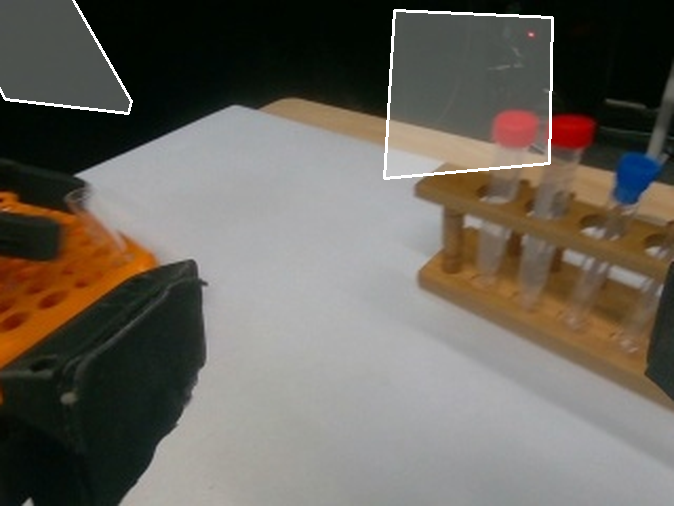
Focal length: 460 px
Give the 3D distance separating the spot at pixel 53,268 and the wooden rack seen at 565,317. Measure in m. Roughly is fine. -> The wooden rack seen at 565,317 lies at a distance from the spot at pixel 53,268 of about 0.33 metres.
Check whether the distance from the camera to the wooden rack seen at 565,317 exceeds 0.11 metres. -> yes
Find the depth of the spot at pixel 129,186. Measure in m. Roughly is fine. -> The depth of the spot at pixel 129,186 is 0.52 metres.
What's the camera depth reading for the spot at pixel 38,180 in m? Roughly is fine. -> The spot at pixel 38,180 has a depth from the camera of 0.31 metres.
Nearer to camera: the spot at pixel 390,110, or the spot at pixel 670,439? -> Of the spot at pixel 390,110 and the spot at pixel 670,439, nearest the camera position is the spot at pixel 670,439.
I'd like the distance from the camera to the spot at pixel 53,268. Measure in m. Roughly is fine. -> The range from the camera to the spot at pixel 53,268 is 0.32 metres.
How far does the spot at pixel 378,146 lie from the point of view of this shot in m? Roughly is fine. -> The range from the camera to the spot at pixel 378,146 is 0.51 metres.
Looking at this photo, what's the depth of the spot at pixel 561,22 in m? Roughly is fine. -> The spot at pixel 561,22 is at a depth of 1.78 metres.
